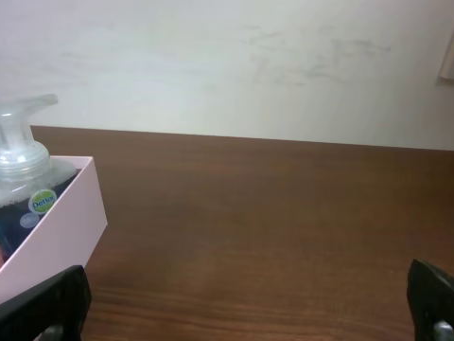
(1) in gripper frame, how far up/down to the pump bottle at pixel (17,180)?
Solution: 4 centimeters down.
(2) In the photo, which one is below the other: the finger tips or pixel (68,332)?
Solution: Pixel (68,332).
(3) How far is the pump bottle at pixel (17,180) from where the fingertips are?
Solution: ~24 centimeters.
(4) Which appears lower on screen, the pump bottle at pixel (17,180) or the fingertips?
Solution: The fingertips.
